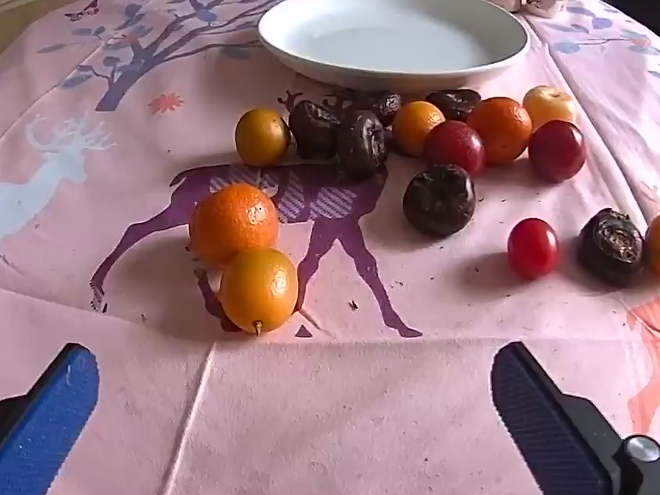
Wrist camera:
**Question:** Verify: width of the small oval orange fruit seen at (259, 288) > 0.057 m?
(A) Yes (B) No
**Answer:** B

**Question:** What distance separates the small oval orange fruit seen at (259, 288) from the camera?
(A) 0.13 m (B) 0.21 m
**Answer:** B

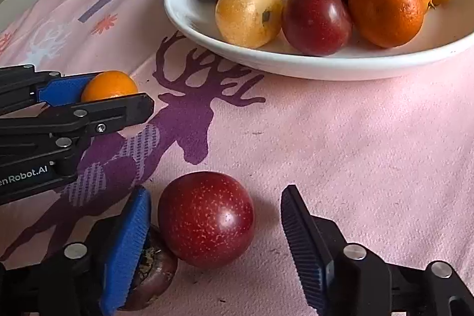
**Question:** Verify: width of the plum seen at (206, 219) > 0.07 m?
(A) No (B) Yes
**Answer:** A

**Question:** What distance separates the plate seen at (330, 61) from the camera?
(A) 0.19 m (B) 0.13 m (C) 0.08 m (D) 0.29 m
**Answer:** B

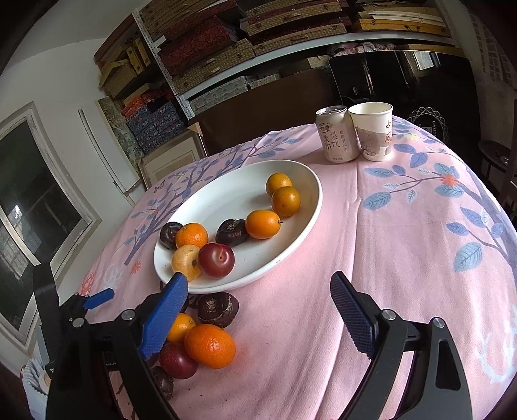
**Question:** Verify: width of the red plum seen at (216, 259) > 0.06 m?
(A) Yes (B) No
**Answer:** B

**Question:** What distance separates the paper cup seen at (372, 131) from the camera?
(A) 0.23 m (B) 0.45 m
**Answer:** A

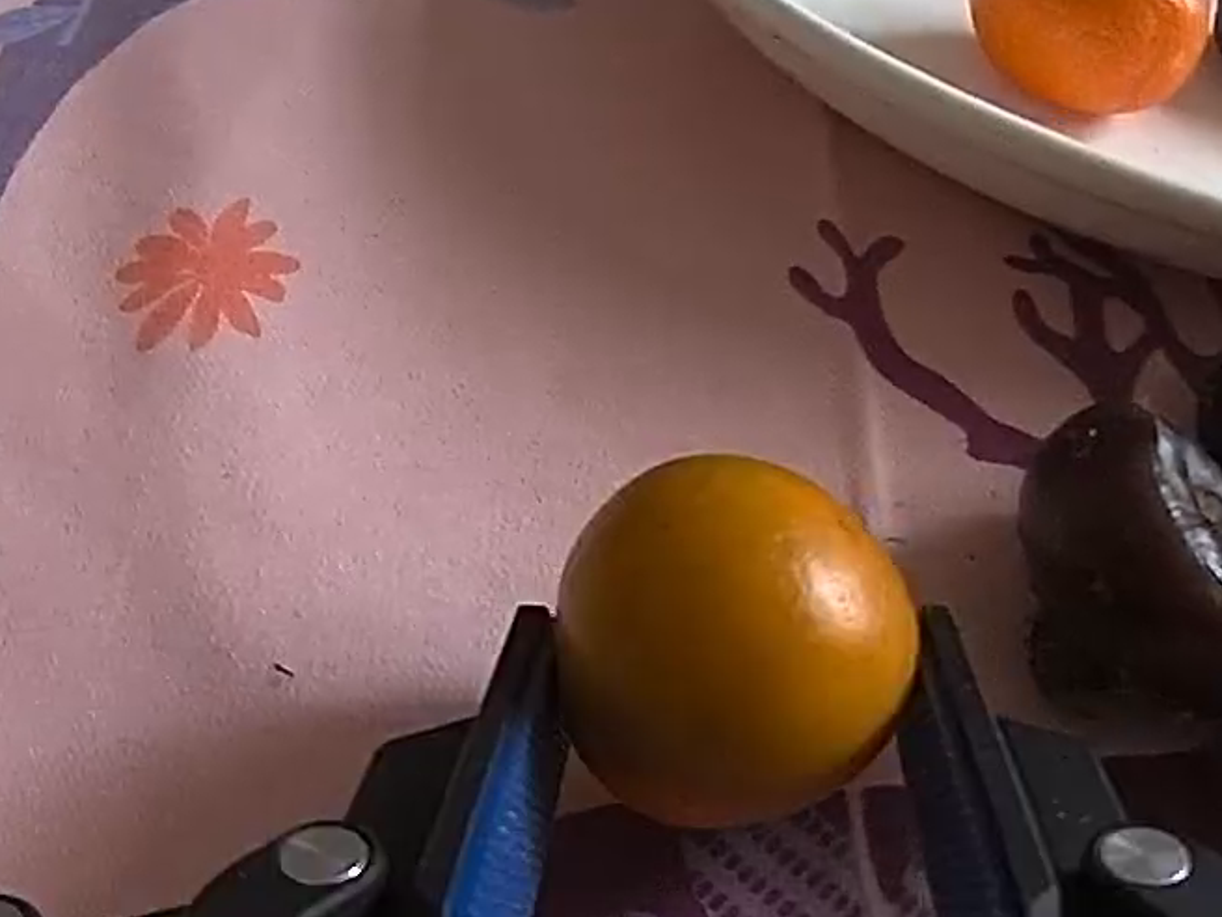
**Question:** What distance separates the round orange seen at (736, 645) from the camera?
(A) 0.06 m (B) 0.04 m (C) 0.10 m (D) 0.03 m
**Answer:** C

